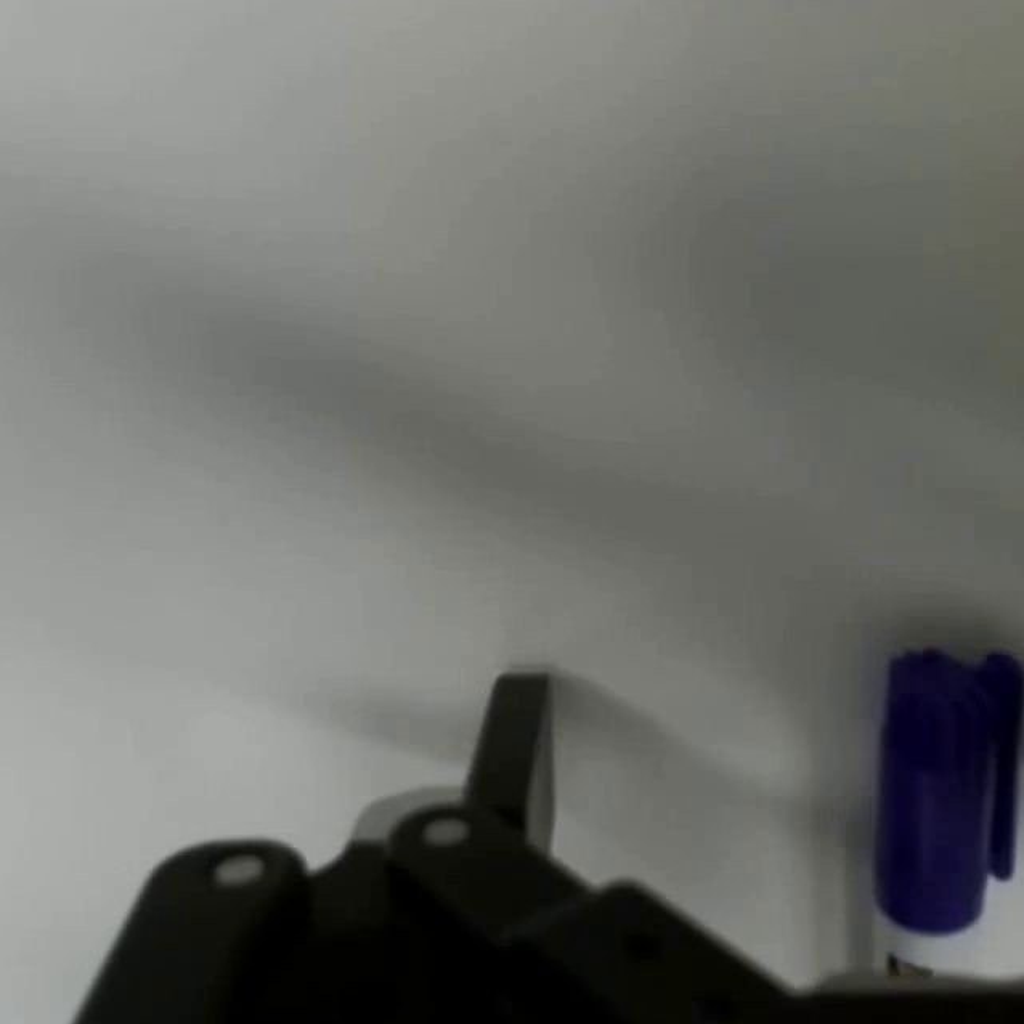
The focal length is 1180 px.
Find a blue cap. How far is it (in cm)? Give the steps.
Pixel: (934, 788)
Endpoints: (938, 934), (956, 658)
Size in the image = sqrt((956 - 938)^2 + (934 - 658)^2) = 277 px
Real size ≈ 3.9 cm
Depth = focal length * real size / size in the image = 1180 * 3.9 / 277 = 16.6 cm
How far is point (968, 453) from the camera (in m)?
0.144
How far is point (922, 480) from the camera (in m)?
0.146
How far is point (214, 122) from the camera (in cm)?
12.8
